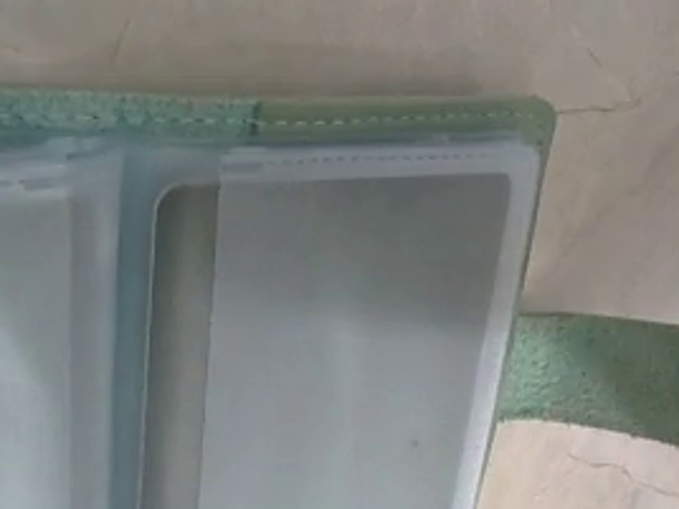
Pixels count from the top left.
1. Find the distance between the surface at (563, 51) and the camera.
17.0 cm
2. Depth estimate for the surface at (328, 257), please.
13.2 cm
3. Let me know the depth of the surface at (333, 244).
13.2 cm
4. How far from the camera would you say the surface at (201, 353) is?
12.6 cm
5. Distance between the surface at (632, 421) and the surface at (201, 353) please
9.0 cm
